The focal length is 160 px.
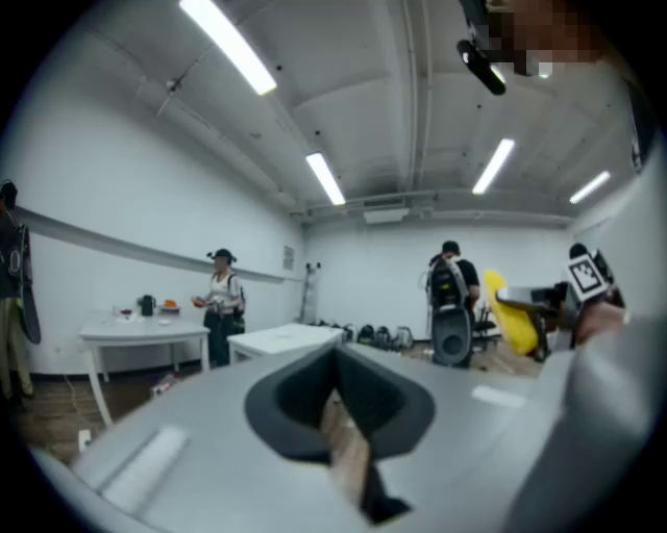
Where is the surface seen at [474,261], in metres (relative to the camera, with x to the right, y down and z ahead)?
(3.326, -0.103, 3.034)

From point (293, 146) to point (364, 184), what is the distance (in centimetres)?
174.9

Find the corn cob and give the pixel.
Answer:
(511,312)

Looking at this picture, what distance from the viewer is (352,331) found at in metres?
3.22

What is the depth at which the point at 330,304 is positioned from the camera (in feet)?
12.83

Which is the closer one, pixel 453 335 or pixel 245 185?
pixel 453 335

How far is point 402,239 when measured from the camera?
3.66 metres

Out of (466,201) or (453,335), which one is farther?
(466,201)

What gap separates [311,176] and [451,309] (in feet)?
10.24

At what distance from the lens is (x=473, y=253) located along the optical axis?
306.7cm

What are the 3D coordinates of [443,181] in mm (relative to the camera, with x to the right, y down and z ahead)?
(2499, -1965, 2961)

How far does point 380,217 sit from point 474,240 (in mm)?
2458

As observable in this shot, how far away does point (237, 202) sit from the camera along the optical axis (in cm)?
230.9

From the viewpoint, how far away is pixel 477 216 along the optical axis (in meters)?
2.79

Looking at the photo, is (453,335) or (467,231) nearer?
(453,335)

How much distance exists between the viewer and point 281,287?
3.58 meters

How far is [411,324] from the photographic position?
3281 mm

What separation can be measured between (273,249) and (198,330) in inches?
95.34
